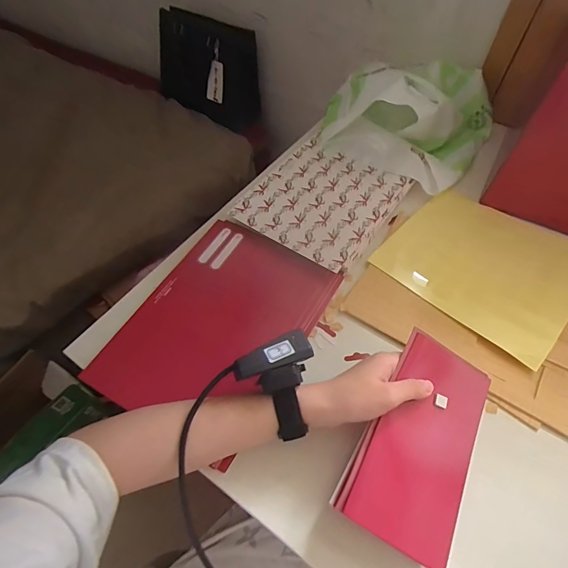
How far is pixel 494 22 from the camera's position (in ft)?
1.92

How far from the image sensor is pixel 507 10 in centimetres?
55.6

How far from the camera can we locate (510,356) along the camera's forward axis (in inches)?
15.48

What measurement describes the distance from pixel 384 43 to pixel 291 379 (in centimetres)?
70.7

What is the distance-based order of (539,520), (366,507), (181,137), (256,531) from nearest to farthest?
1. (366,507)
2. (539,520)
3. (256,531)
4. (181,137)

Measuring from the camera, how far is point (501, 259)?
0.47 m

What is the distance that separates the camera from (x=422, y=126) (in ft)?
1.63

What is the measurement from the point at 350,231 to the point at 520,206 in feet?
0.89

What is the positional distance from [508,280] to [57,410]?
0.65 m

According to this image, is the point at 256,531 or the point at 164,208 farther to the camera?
the point at 164,208

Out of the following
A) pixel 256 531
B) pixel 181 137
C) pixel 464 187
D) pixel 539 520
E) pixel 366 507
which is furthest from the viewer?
pixel 181 137

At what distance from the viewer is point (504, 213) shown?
0.52 m

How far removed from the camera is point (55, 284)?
23.99 inches

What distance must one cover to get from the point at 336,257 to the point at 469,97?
40.6 cm

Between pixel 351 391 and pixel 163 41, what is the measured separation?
3.089 feet

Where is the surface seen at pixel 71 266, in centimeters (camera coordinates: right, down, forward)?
(-37.2, -3.1, 62.3)

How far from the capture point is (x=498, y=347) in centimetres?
40.0

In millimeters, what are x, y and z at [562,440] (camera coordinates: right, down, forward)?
(273, 153, 349)

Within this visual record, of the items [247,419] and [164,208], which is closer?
[247,419]

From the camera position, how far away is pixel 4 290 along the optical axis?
1.841 ft

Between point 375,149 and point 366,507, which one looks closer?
point 366,507

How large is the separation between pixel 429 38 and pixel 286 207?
1.518 ft

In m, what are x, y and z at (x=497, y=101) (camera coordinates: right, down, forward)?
(0.379, -0.325, 0.634)
